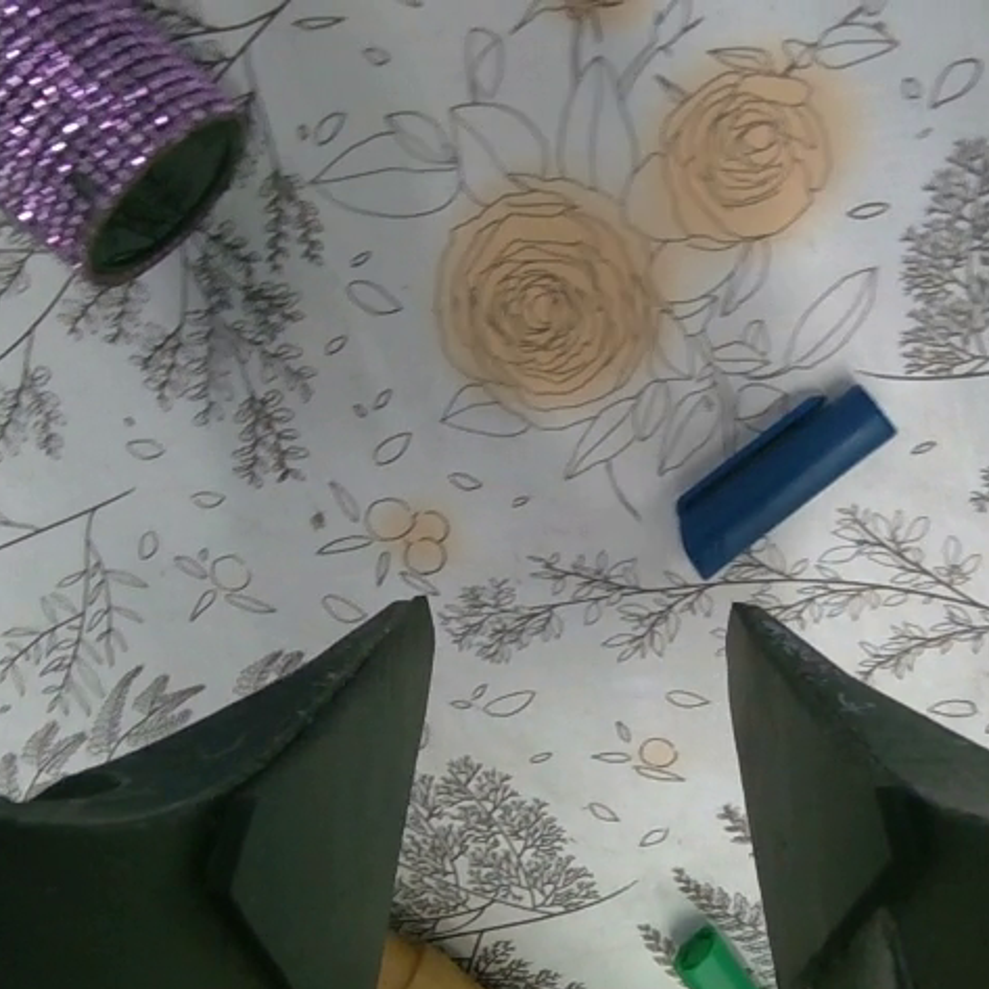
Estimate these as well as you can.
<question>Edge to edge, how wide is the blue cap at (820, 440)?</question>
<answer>1.4 cm</answer>
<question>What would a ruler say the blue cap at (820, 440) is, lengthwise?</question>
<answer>4.0 cm</answer>
